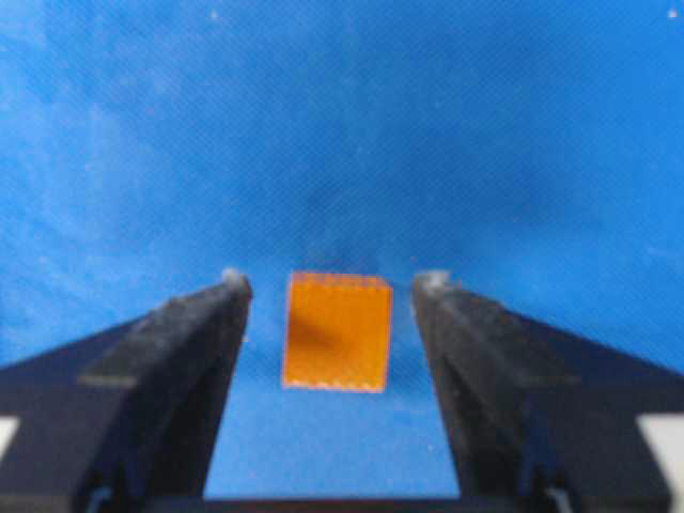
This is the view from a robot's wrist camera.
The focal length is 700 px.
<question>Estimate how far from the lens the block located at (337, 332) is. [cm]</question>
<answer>Approximately 16.6 centimeters.</answer>
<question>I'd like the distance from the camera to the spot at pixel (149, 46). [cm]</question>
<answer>About 18.0 centimeters from the camera.</answer>
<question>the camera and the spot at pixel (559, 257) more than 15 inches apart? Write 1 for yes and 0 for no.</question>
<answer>0</answer>
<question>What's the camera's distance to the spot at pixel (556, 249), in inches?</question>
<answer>Estimated at 7.5 inches.</answer>
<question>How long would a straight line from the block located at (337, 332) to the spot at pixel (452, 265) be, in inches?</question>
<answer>Best guess: 1.7 inches.</answer>
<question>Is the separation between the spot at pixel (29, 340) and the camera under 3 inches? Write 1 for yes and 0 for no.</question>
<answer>0</answer>
